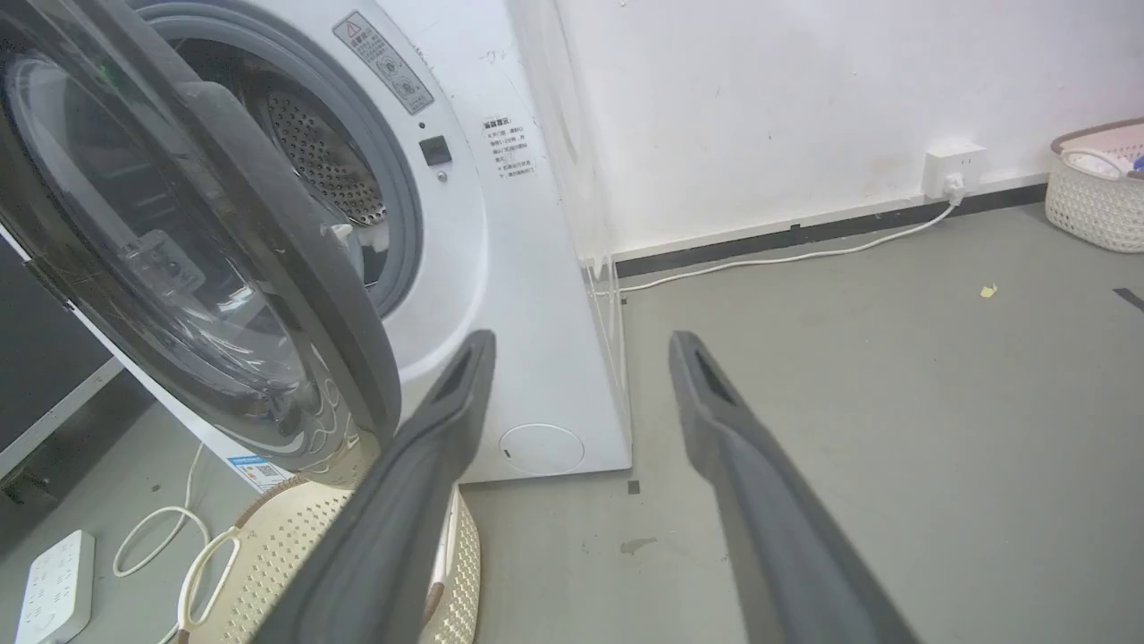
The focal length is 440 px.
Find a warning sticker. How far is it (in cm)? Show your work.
Position in the image: (506, 137)
Edge pixels: (500, 118), (519, 175)
Size in pixels = √((519 − 500)² + (175 − 118)²) = 60 px
Actual size ≈ 4.5 cm
Depth = focal length × actual size / size in pixels = 440 × 4.5 / 60 = 33.0 cm
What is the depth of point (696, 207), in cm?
92.2
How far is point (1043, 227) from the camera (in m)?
0.796
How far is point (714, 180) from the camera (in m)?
0.886
